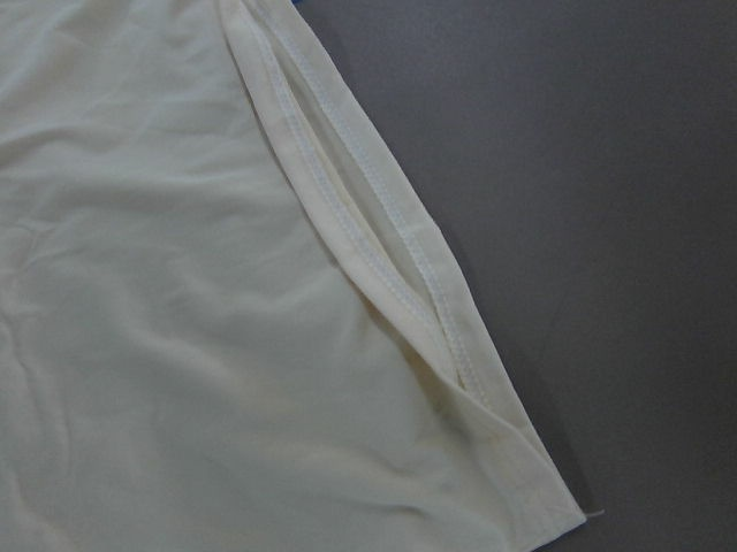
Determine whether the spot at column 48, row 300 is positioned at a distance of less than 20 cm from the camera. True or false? False
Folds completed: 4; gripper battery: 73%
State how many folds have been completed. 4 folds have been completed.
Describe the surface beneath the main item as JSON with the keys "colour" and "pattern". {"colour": "dark grey", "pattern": "plain"}
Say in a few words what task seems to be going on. Possibly handling or folding a garment
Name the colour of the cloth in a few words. Pale cream or off-white
